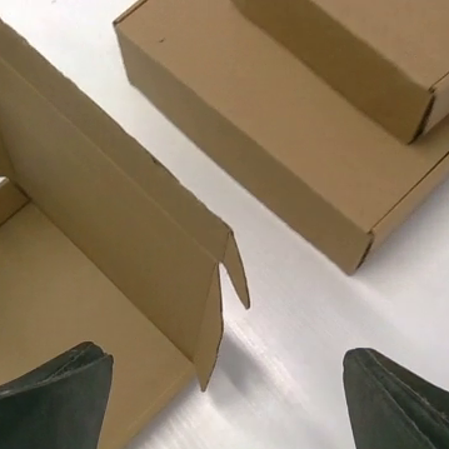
the wide box located at (x=407, y=59) lateral position vs fingertips	Right 104 mm.
sensor-to-wide box located at (x=407, y=59) distance	287 mm.
